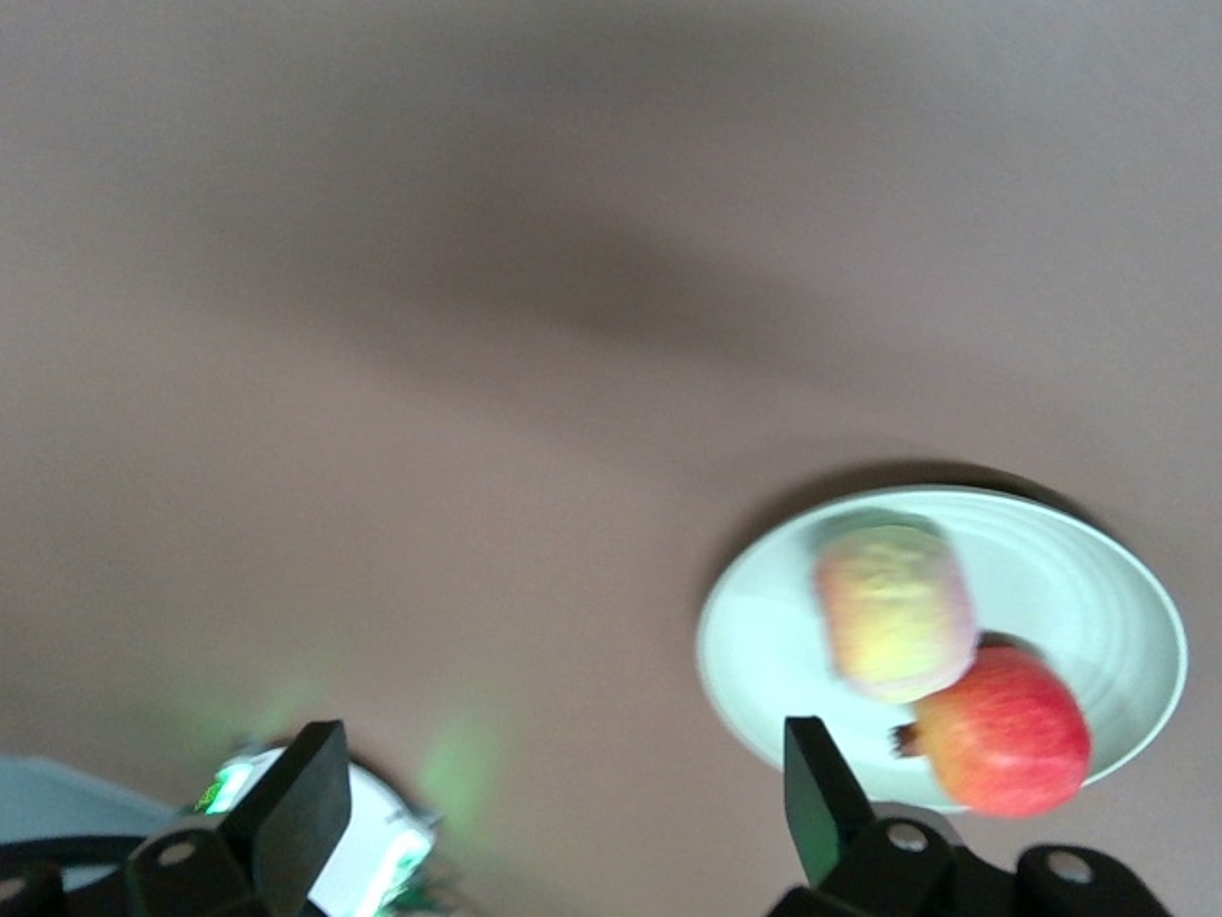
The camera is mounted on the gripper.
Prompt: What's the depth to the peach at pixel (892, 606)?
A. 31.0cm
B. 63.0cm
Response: A.

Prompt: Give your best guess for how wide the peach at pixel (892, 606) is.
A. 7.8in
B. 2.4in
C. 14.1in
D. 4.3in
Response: B.

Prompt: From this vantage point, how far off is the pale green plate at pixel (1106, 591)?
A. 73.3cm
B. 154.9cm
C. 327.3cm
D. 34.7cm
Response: D.

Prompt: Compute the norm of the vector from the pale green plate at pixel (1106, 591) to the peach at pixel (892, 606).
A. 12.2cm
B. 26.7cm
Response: A.

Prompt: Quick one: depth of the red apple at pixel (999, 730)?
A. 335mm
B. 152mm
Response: A.

